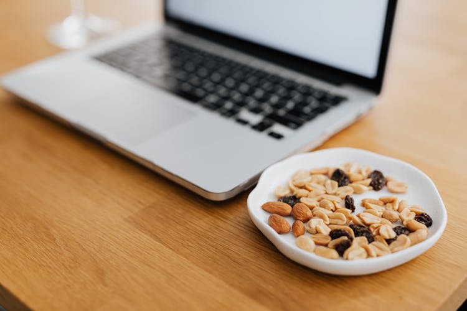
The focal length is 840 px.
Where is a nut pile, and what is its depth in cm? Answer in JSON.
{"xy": [339, 214], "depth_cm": 64.4}
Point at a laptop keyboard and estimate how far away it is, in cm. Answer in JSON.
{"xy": [224, 84], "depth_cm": 83.6}
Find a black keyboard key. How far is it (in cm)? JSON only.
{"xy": [287, 120], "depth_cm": 76.1}
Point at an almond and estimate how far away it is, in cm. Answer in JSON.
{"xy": [277, 208], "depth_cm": 65.0}
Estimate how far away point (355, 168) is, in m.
0.695
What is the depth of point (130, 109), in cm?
80.2
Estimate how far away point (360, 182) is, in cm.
67.8
